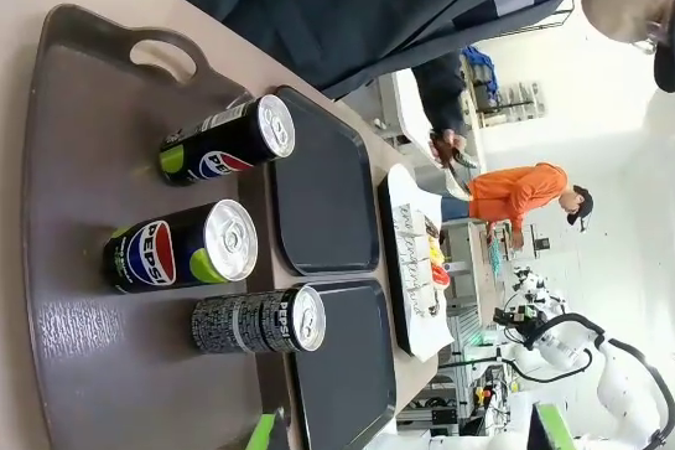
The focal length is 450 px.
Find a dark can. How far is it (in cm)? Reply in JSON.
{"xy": [273, 320], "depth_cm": 33.2}
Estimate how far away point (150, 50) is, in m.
0.326
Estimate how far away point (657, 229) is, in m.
3.724
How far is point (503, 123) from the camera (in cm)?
431.1
